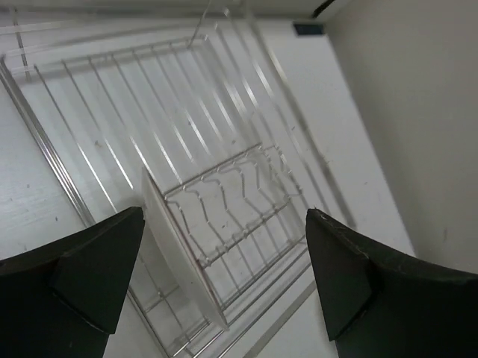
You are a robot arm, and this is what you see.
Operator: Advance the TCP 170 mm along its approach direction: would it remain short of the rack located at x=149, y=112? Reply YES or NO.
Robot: YES
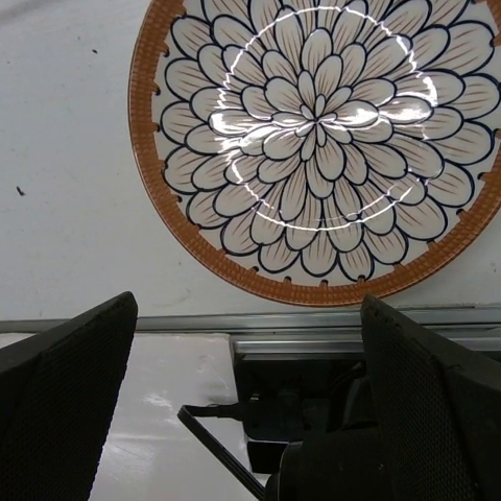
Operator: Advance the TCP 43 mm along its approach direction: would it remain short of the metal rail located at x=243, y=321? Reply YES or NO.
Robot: YES
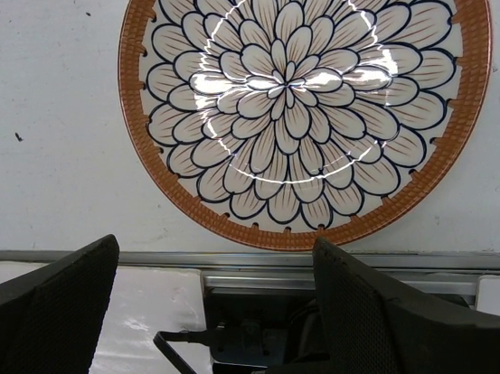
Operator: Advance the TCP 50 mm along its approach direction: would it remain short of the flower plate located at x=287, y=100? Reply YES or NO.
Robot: YES
